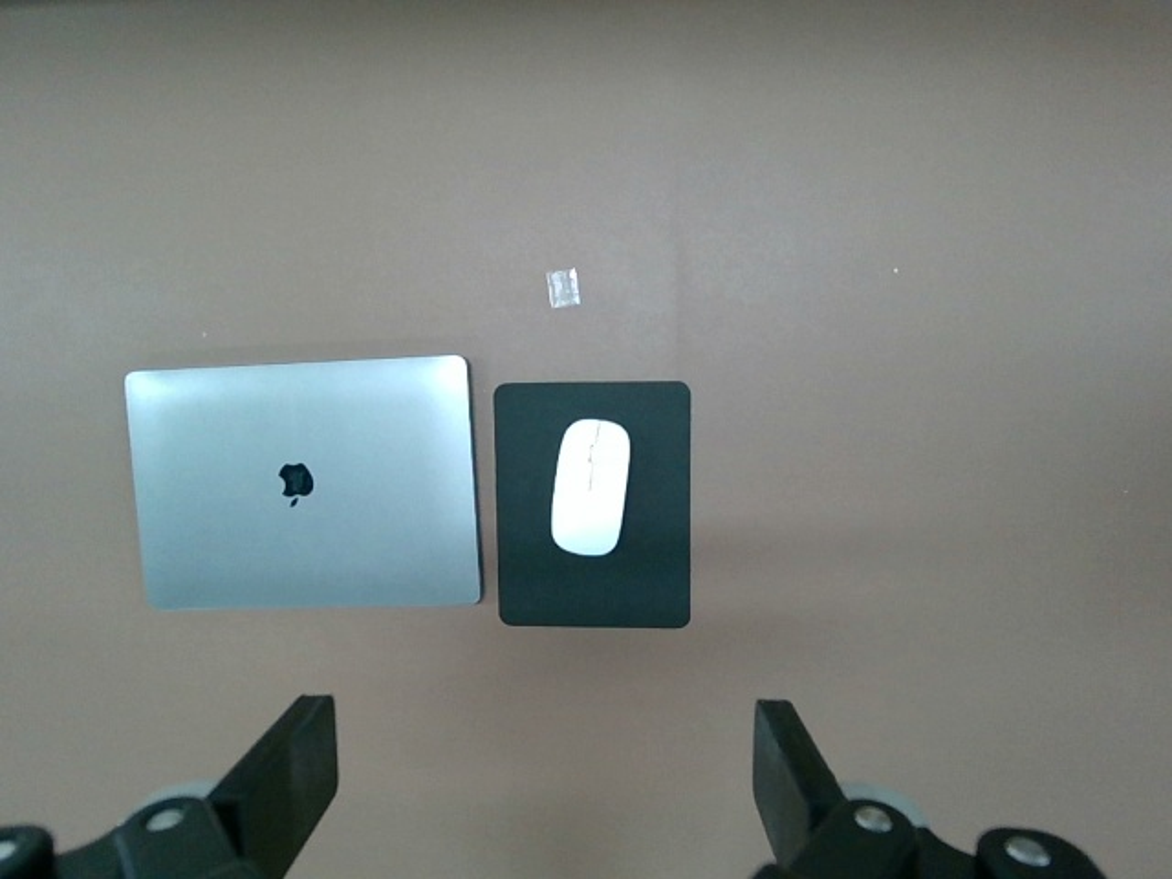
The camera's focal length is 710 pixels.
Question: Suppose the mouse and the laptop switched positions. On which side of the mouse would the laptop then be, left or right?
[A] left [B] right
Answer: [B] right

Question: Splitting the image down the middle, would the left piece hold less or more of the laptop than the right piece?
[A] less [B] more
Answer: [B] more

